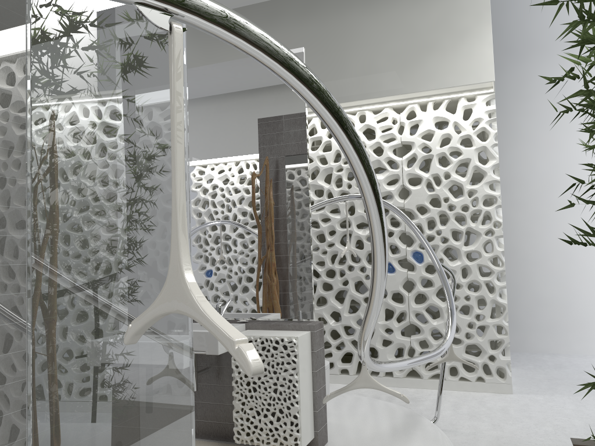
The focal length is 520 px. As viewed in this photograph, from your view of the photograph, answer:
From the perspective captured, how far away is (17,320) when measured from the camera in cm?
142

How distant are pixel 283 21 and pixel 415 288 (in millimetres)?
3350

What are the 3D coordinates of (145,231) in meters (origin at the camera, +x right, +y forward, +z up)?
(-0.55, 1.88, -0.03)

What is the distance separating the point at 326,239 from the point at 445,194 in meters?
1.42

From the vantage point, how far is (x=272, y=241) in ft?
12.4

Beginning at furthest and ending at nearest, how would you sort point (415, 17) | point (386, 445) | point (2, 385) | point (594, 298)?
point (594, 298)
point (415, 17)
point (386, 445)
point (2, 385)

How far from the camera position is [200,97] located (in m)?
4.07

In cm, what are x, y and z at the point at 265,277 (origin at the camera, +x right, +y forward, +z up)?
(-23, 380, -40)

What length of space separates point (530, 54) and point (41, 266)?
7.64 m

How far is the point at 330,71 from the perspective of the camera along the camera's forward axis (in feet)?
18.6

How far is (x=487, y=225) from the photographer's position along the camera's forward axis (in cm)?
541

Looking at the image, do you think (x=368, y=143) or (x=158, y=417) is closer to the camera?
(x=158, y=417)

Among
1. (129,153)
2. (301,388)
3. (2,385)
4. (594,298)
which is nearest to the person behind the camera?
(2,385)

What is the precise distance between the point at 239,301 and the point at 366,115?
9.79ft

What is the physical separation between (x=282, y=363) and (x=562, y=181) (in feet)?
17.9

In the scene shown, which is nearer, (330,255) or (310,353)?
(310,353)

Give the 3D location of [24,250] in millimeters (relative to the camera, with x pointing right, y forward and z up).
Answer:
(-754, 1421, -76)

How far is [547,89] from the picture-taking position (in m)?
7.30

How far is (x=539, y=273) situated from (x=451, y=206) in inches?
71.0

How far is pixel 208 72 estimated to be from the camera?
4.06 meters

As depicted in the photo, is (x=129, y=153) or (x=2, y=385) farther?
(x=129, y=153)

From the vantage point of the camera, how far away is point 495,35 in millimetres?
7588

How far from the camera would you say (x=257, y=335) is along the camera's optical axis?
341 cm
